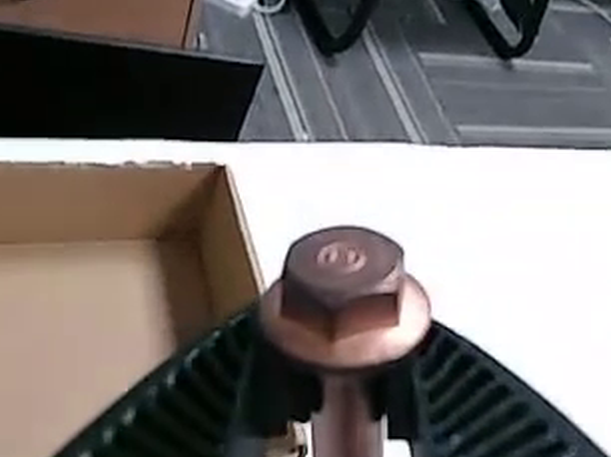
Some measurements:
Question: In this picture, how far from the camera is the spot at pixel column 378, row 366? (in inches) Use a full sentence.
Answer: The distance between the lens and the spot at pixel column 378, row 366 is 4.6 inches.

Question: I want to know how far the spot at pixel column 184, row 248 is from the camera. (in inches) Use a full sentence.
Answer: The photo places the spot at pixel column 184, row 248 at a depth of 17.1 inches.

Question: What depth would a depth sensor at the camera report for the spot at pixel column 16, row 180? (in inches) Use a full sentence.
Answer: In this image, the depth of the spot at pixel column 16, row 180 is roughly 15.3 inches.

